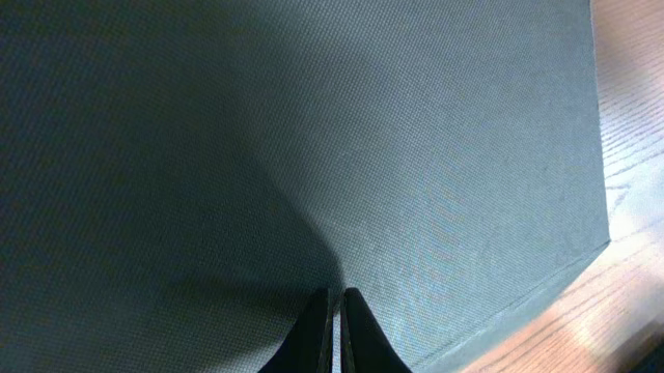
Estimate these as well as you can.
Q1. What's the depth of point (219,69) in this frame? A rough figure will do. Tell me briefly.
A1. Depth: 8 cm.

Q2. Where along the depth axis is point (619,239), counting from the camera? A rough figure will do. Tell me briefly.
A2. 32 cm.

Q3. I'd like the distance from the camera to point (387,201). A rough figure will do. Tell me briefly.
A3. Roughly 10 cm from the viewpoint.

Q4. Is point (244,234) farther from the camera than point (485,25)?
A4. no

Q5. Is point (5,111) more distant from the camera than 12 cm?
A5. no

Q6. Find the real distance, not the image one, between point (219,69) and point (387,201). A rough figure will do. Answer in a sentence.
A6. They're about 6 cm apart.

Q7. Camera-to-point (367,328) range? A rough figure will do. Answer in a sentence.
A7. That's 7 cm.

